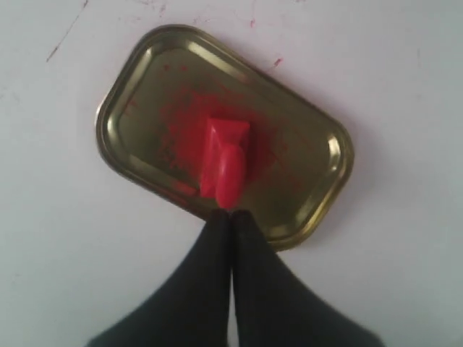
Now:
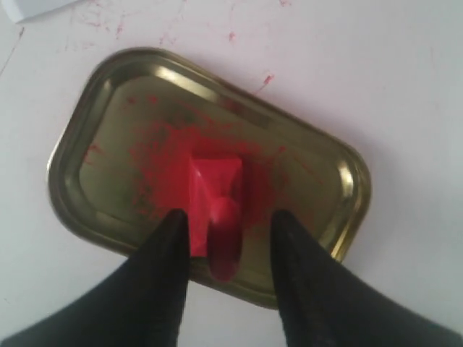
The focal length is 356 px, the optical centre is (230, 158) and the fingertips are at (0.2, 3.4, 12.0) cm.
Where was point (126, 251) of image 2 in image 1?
[151, 188]
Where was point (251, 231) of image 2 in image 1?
[250, 186]
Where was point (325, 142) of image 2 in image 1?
[320, 118]
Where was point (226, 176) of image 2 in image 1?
[236, 134]
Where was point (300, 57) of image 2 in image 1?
[307, 46]
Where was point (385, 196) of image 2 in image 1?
[365, 169]
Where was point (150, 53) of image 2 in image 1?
[185, 30]
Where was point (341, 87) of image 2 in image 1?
[339, 75]
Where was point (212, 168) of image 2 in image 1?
[225, 126]
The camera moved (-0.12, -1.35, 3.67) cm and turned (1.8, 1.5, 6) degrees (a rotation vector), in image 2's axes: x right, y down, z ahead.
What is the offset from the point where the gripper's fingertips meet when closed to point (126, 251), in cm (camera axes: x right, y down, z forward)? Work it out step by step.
Match in image 1: (151, 188)
Lens distortion: small
Corrected for the turn = (151, 188) rotated by (-1.8, -1.5, -6) degrees = (145, 208)
Shift in y = 208 - 251 = -43 px
Pixels from centre = 208 - 158 = 50 px
Depth = (focal length * move down - pixels from centre * move ahead) / shift = (356 * (-1.35) - 50 * 3.67) / (-43) = (-480.6 - 183.5) / (-43) = -664.1 / (-43) = 15.4 cm
Right of the camera = (x - centre x) * depth / focal length = (126 - 230) * 15.4 / 356 = -4.5 cm
Down from the camera = (y - centre y) * depth / focal length = (251 - 158) * 15.4 / 356 = 4.0 cm
Offset = (right, down, depth) - fingertips = (-4.5, 4.0, 15.4) - (0.2, 3.4, 12.0) = (-4.7, 0.6, 3.4) cm
Between the fingers? no
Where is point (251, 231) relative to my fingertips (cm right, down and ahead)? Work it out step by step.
Match in image 1: (250, 186)
Lens distortion: small
Corrected for the turn = (250, 186) rotated by (-1.8, -1.5, -6) degrees = (244, 195)
Shift in y = 195 - 231 = -36 px
Pixels from centre = 195 - 158 = 37 px
Depth = (focal length * move down - pixels from centre * move ahead) / shift = (356 * (-1.35) - 37 * 3.67) / (-36) = (-480.6 - 135.79) / (-36) = -616.39 / (-36) = 17.1 cm
Right of the camera = (x - centre x) * depth / focal length = (251 - 230) * 17.1 / 356 = 1.0 cm
Down from the camera = (y - centre y) * depth / focal length = (231 - 158) * 17.1 / 356 = 3.5 cm
Offset = (right, down, depth) - fingertips = (1.0, 3.5, 17.1) - (0.2, 3.4, 12.0) = (0.8, 0.1, 5.1) cm
Between the fingers? no
